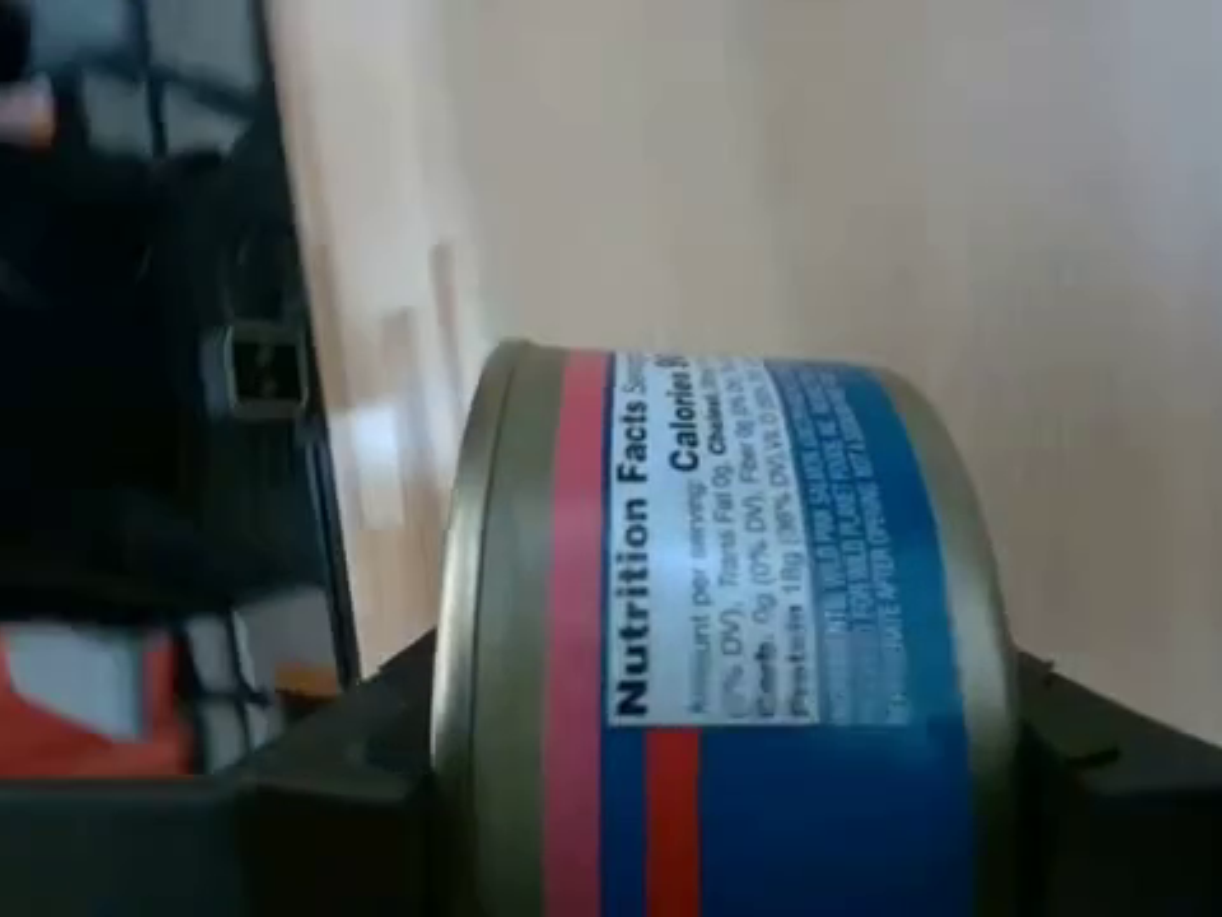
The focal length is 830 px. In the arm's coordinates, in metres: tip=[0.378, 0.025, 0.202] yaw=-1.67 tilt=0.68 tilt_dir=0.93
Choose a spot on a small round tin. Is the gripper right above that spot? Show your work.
Small round tin: at (716, 635)
Going straight down, the gripper lands at: (985, 507)
Offset right in the image ≈ 0.023 m, ignoring height (the point only appears left of the landing spot because of the viewpoint)
Offset up in the image ≈ 0.006 m, ignoring height (the point only appears below the landing spot because of the viewpoint)
Image right, in the arm's axes = (cos(yaw), sin(yaw)) = (cos(-1.67), sin(-1.67)) = (-0.099, -0.995)
Image up, in the arm's axes = (-sin(yaw), cos(yaw)) = (0.995, -0.099)
Move = offset right × image right + offset up × image up = 0.023 × (-0.099, -0.995) + 0.006 × (0.995, -0.099) = (0.004, -0.023) m
New position = tip + move = (0.378, 0.025) + (0.004, -0.023) = (0.382, 0.002) m
Distance to move = √(0.004² + (-0.023)²) = 0.023 m
Lined up (within 0.02 m)? 0.023 ≥ 0.02, so no
